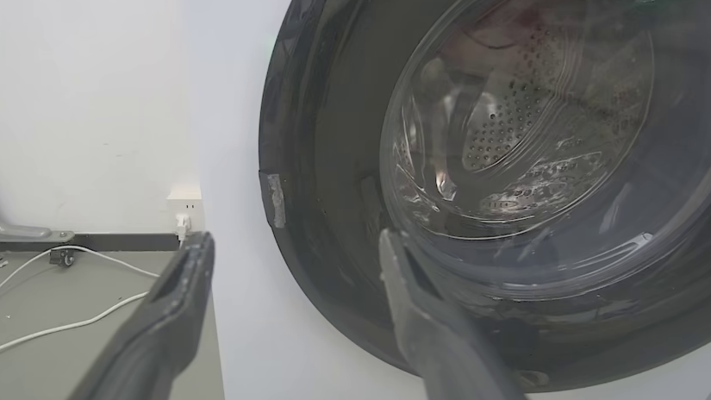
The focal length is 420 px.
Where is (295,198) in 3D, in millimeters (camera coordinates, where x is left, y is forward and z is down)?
(48, 333, -1)

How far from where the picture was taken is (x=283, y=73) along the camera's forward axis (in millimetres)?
295

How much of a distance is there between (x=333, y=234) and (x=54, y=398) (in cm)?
64.8

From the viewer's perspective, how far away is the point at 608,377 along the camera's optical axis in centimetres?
43.4

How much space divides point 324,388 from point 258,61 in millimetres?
367

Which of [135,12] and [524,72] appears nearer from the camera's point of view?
[524,72]

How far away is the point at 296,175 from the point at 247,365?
0.252 metres

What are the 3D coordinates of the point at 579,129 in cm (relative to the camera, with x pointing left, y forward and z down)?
(-20.9, 42.0, -6.6)

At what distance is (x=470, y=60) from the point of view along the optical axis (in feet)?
1.203

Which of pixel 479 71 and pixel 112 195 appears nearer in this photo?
pixel 479 71

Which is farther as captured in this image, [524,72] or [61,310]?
[61,310]

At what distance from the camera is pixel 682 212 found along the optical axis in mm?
407

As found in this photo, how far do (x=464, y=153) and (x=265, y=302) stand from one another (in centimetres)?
24.1

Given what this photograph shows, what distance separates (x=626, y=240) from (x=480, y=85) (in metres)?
0.212

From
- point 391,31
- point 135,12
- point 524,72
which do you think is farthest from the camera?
point 135,12

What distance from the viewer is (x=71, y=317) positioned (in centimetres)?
83.2

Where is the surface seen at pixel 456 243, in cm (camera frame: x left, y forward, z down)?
(-9.8, 42.8, 4.3)

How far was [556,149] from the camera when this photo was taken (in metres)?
0.427

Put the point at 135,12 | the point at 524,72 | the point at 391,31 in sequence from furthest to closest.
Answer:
the point at 135,12 > the point at 524,72 > the point at 391,31

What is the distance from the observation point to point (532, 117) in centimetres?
40.8

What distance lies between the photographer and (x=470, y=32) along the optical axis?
350 mm

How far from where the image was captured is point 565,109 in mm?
409

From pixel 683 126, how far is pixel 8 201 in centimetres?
129.2
